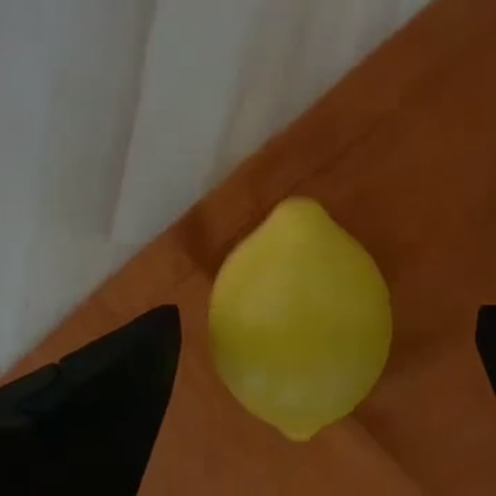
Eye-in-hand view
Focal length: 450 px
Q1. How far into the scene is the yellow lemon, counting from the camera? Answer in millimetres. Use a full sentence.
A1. From where the picture was taken, the yellow lemon is about 91 millimeters away.

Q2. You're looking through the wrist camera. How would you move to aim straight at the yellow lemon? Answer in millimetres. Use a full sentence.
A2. In the wrist camera view, aligning the jaws with the yellow lemon takes a move of 8 millimeters to the left and 12 millimeters up.

